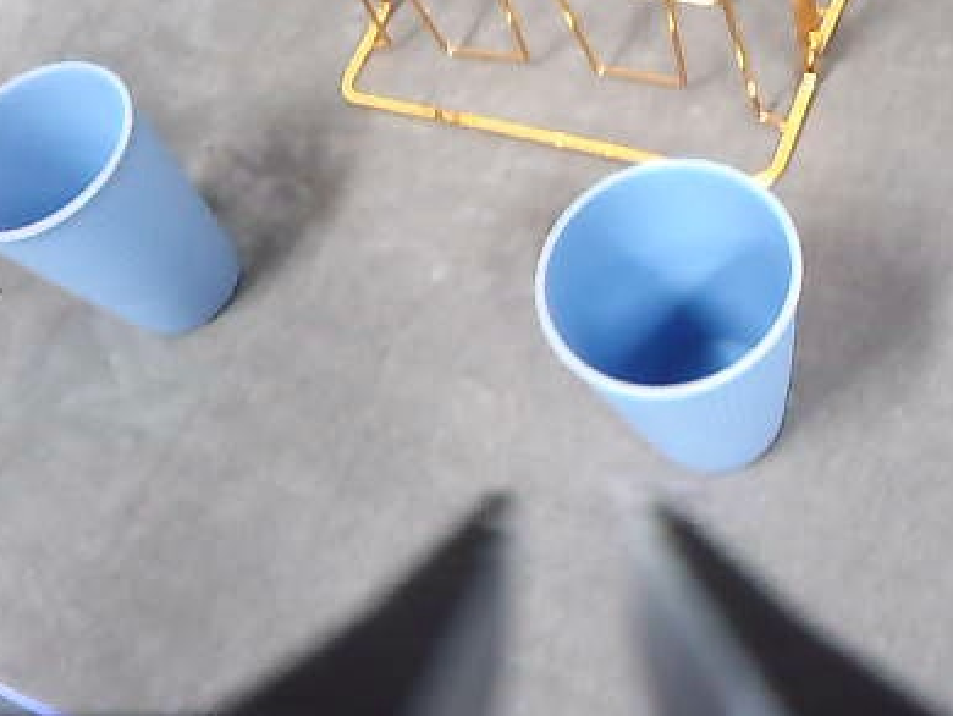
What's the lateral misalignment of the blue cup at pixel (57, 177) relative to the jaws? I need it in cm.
I'd say 23 cm to the left.
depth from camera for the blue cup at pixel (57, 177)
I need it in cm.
Maybe 48 cm.
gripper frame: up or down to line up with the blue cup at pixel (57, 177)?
Go down.
